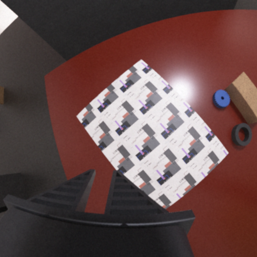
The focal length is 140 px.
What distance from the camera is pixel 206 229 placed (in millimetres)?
238

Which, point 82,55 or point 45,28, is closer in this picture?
point 82,55

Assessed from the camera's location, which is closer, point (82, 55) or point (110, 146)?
point (110, 146)

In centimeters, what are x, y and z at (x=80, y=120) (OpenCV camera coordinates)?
(-11.6, -2.0, 32.6)

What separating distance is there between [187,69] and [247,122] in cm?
19.2

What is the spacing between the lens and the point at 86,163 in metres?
0.311

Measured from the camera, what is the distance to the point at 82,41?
0.548m

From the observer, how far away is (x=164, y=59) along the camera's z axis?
1.002 ft

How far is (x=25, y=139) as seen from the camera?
1.502 m

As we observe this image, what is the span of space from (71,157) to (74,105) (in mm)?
128

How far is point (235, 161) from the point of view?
247 mm

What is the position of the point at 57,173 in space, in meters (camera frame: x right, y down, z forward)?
(-0.763, 0.490, 1.348)

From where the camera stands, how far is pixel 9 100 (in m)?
1.685

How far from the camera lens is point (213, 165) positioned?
25.7 cm

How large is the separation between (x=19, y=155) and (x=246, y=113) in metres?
2.176

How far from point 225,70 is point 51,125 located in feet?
5.269
